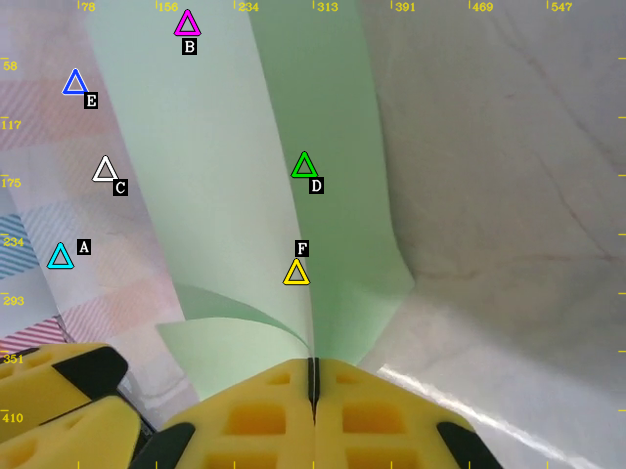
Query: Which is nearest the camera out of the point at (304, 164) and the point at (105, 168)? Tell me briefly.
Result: the point at (304, 164)
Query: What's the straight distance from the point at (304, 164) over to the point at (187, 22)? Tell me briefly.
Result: Straight line: 0.060 metres.
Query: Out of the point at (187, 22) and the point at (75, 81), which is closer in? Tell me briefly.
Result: I'd say the point at (187, 22).
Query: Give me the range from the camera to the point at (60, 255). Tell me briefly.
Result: 0.427 metres from the camera.
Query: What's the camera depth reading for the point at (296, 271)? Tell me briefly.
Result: Approximately 0.119 metres.
